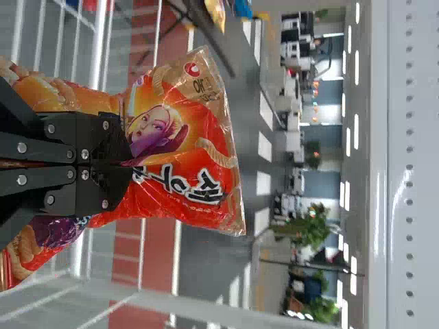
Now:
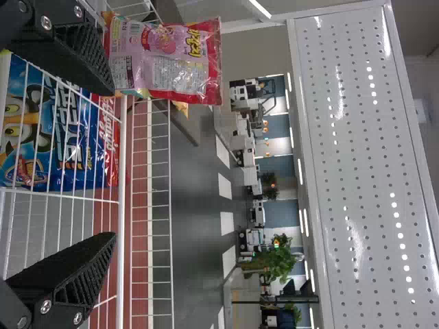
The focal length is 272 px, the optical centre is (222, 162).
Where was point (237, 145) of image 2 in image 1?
[283, 106]
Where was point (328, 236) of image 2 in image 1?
[396, 60]
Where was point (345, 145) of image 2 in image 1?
out of view
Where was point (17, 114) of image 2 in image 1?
out of view
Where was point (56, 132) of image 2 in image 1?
out of view
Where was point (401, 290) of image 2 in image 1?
out of view
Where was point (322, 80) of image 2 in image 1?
out of view
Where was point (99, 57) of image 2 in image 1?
moved
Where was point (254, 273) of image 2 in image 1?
[286, 237]
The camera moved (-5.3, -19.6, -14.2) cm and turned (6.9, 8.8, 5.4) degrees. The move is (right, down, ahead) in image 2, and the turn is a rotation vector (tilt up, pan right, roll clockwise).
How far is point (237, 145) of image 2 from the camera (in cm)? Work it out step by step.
In image 1: (283, 106)
Lens distortion: small
With the camera's turn undone = (283, 106) rotated by (-6.9, -8.8, -5.4) degrees = (236, 137)
Parallax in y = 137 - 145 = -8 px, too small to triangulate
Estimated depth ≈ 710.3 cm
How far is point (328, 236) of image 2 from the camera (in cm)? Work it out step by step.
In image 1: (396, 60)
Lens distortion: small
With the camera's turn undone = (396, 60) rotated by (-6.9, -8.8, -5.4) degrees = (329, 90)
Parallax in y = 90 - 236 = -146 px
Pixels from centre = 90 - 162 = -72 px
Depth = (focal length × move down - pixels from centre × move ahead) / parallax = (272 × (-19.6) - (-72) × (-14.2)) / (-146) = (-5331.2 - 1022.4) / (-146) = -6353.6 / (-146) = 43.5 cm
